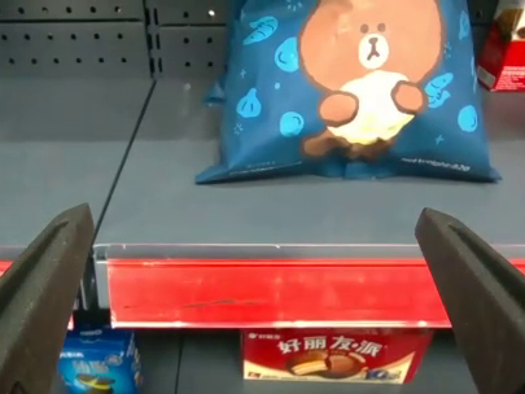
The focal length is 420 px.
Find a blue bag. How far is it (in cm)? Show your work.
Location: (351, 105)
Endpoints: (225, 91), (477, 90)
Span in the image = sqrt((477 - 225)**2 + (91 - 90)**2) = 252 px
Actual span ~ 16.2 cm
Distance from the camera = focal length * actual span / span in the image = 420 * 16.2 / 252 = 27.0 cm
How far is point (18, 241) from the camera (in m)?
0.250
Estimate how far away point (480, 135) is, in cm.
27.1
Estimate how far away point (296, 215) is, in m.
0.269
